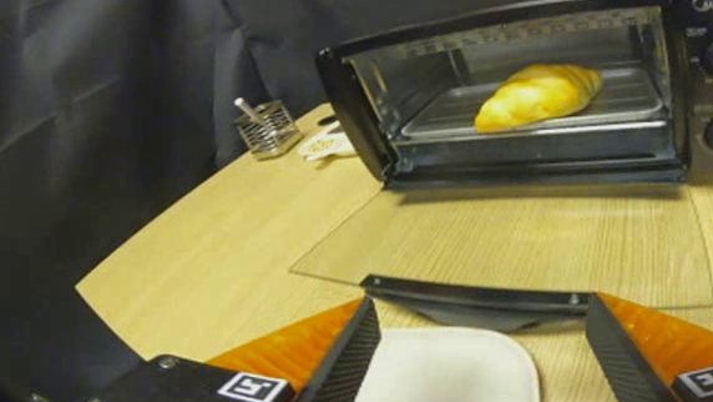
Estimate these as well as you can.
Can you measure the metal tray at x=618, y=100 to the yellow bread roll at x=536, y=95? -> Around 7.9 centimeters
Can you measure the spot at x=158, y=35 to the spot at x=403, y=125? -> Around 86.4 centimeters
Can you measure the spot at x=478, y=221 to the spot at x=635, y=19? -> Around 23.0 centimeters
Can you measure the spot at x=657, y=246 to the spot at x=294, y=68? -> Around 104.1 centimeters
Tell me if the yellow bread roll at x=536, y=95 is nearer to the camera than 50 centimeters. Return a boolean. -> True
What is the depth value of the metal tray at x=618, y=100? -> Around 28.8 centimeters
